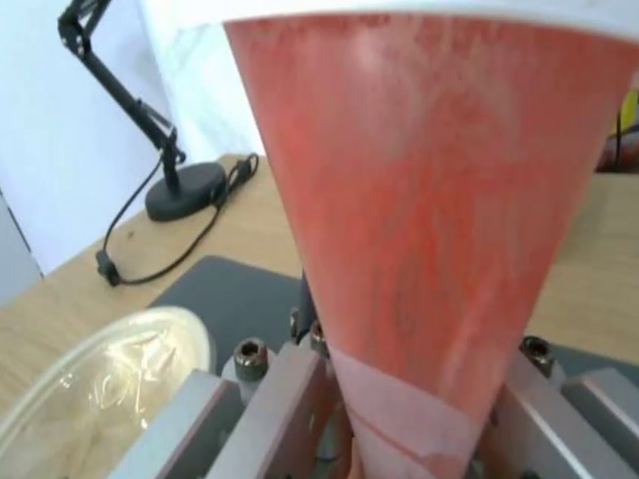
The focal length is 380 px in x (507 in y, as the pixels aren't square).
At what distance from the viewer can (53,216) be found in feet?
2.905

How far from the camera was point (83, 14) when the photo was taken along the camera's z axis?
0.628 metres

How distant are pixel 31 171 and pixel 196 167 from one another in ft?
1.378

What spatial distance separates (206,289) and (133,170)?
1.925 ft

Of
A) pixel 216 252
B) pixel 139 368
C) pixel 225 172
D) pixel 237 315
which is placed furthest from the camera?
pixel 225 172

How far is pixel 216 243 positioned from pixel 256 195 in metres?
0.115

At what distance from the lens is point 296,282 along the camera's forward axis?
416mm

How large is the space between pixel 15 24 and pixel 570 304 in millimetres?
962

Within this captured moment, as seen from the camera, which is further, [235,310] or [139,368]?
[235,310]

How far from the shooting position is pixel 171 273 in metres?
0.494

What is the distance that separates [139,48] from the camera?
852 mm

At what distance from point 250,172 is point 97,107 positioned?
415 mm

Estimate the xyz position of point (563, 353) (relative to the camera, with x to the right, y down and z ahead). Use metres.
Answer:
(0.181, 0.064, 0.269)

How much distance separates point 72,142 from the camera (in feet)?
2.762

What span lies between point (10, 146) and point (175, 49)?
1.229ft

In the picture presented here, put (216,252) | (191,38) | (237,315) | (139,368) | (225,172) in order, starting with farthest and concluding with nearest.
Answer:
1. (191,38)
2. (225,172)
3. (216,252)
4. (237,315)
5. (139,368)

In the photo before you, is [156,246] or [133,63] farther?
[133,63]

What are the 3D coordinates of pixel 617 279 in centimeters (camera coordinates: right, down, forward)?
(25.4, 2.5, 30.8)

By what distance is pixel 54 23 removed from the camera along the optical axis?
767mm

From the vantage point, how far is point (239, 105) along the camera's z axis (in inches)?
30.27

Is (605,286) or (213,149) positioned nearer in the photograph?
(605,286)

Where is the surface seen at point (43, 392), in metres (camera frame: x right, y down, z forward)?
(-0.191, 0.080, 0.264)

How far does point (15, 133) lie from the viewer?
0.800 meters
